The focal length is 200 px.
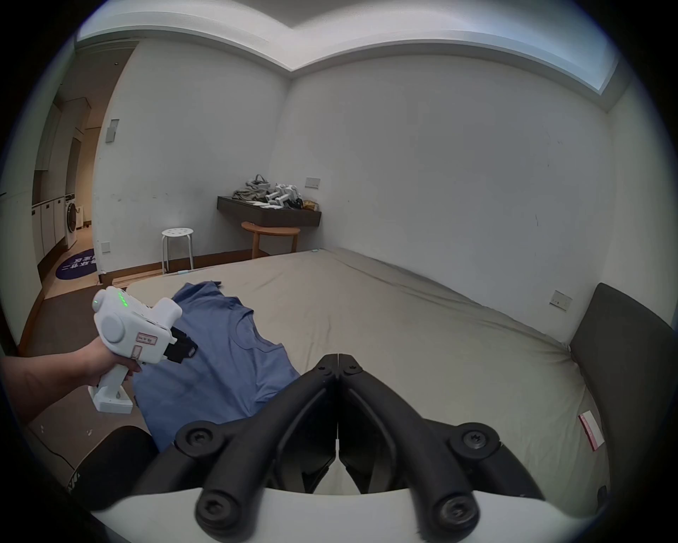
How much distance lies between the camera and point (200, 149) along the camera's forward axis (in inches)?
54.27

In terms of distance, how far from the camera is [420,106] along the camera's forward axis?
1.05m

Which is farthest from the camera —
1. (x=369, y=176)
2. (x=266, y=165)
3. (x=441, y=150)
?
(x=266, y=165)

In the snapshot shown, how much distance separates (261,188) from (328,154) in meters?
0.72

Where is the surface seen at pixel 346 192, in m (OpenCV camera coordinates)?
(0.058, -0.646, 1.559)

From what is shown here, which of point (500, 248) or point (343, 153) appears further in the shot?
point (343, 153)

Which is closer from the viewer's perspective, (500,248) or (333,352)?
(333,352)

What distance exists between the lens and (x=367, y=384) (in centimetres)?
7.9

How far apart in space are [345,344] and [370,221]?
3.651ft

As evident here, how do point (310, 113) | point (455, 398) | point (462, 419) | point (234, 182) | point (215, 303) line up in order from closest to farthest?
1. point (462, 419)
2. point (455, 398)
3. point (215, 303)
4. point (310, 113)
5. point (234, 182)

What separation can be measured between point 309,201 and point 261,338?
1423 millimetres

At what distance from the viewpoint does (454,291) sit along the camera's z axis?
119.6cm

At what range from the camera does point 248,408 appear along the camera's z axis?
312 millimetres

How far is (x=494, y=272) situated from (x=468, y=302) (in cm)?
26.6

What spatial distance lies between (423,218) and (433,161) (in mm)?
407

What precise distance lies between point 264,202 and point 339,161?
755 millimetres

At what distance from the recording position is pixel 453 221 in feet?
3.72

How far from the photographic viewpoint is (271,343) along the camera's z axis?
508 millimetres

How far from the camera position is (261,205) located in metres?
1.31

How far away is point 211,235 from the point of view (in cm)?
182.0

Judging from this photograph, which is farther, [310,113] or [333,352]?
[310,113]

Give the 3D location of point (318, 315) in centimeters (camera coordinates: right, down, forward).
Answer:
(-7.3, 15.3, 68.6)

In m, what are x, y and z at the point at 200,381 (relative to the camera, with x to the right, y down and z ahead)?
(-0.308, 0.243, 0.331)
